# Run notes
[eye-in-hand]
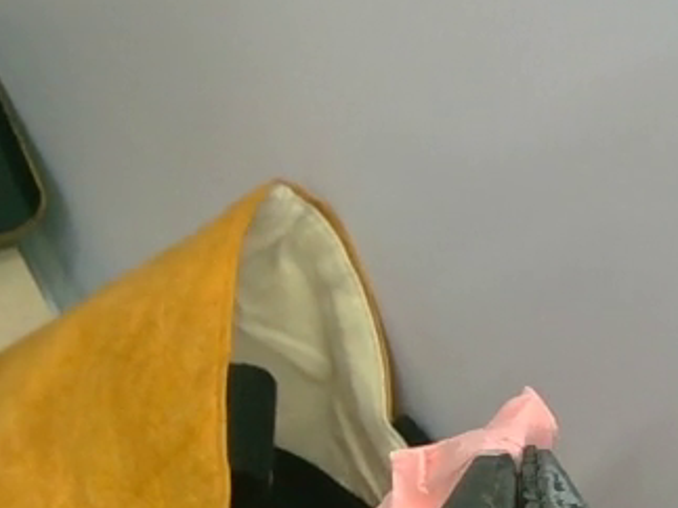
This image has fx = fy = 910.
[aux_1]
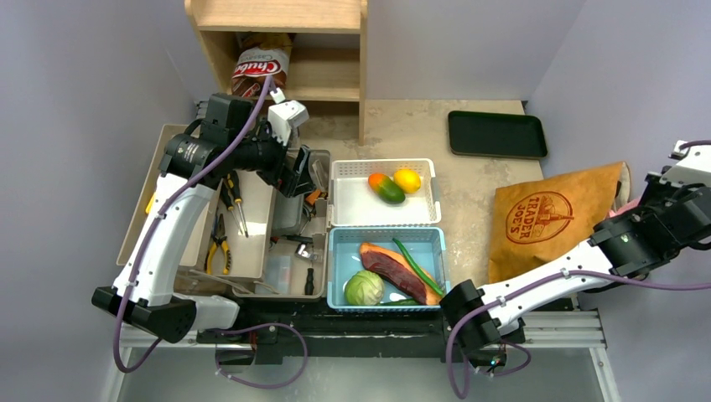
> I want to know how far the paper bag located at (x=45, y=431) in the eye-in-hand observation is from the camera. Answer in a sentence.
It's roughly 11.8in from the lens.
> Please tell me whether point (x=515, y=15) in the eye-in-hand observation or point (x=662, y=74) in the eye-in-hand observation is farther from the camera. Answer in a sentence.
The farther one is point (x=515, y=15) in the eye-in-hand observation.
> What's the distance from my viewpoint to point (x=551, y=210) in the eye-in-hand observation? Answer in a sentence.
It's about 10.4in away.
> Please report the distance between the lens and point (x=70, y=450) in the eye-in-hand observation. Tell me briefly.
Roughly 11.5in.
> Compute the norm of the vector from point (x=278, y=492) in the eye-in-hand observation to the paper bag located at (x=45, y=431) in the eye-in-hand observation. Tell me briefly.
approx 4.6in
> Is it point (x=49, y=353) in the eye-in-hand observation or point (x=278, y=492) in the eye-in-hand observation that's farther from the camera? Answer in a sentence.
Point (x=278, y=492) in the eye-in-hand observation lies farther out.
